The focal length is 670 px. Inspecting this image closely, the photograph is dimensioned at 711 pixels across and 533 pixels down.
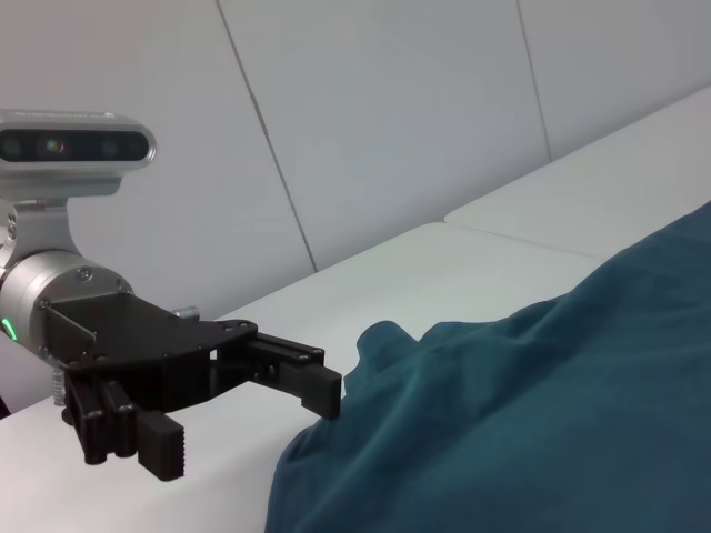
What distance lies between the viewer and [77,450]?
0.621 metres

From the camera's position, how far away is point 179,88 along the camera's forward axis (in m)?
0.801

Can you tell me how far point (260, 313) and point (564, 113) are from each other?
539mm

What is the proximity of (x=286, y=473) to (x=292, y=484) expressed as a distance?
13 mm

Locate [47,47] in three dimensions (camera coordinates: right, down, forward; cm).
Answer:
(-34.3, -24.4, 74.3)

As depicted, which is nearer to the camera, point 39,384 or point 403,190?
point 39,384

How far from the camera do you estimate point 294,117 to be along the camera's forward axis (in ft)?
2.808

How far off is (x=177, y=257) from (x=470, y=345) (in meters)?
0.453

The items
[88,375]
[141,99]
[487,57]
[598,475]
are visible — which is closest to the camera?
[88,375]

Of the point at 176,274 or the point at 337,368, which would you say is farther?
the point at 176,274

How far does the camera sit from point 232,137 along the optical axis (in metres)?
0.835

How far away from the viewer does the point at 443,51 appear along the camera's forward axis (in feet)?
2.961

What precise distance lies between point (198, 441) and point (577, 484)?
12.51 inches

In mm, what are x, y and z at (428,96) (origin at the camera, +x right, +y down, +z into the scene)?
(90, -235, 911)

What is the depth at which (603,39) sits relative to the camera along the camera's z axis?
0.977 metres

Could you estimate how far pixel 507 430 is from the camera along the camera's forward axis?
0.427 meters

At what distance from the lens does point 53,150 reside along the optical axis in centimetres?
36.7

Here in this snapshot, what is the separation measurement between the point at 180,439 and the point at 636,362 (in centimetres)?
31.3

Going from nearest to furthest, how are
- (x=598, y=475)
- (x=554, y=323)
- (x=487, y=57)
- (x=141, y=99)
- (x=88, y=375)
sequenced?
(x=88, y=375) → (x=598, y=475) → (x=554, y=323) → (x=141, y=99) → (x=487, y=57)

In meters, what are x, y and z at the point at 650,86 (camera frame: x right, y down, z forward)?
(0.434, -0.277, 1.023)

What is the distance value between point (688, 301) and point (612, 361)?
8.9 centimetres

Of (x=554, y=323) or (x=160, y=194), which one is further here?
(x=160, y=194)

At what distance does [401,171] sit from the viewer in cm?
92.3
